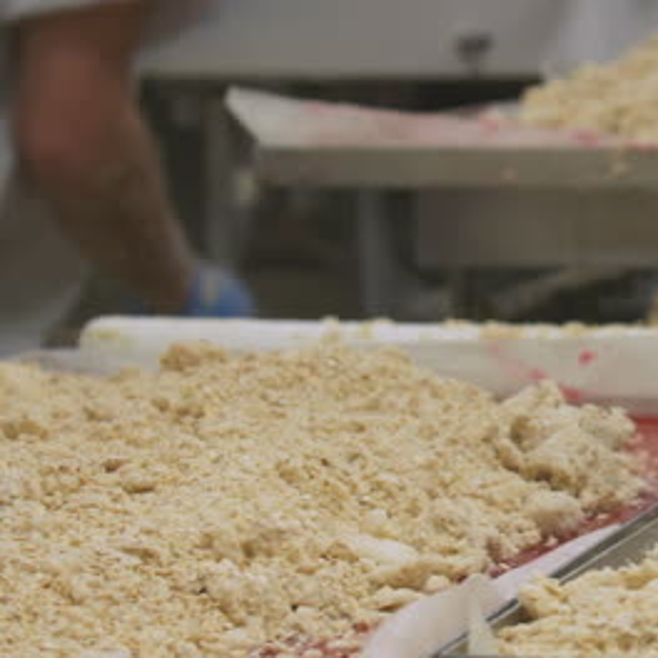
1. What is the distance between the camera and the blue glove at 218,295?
Its depth is about 210.8 cm.
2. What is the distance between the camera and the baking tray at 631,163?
Its depth is about 164.7 cm.
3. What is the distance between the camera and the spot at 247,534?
Its depth is about 119.3 cm.
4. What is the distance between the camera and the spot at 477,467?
Its depth is about 128.3 cm.
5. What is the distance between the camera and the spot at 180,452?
Its depth is about 126.8 cm.
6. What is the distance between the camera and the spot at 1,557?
Its depth is about 117.9 cm.
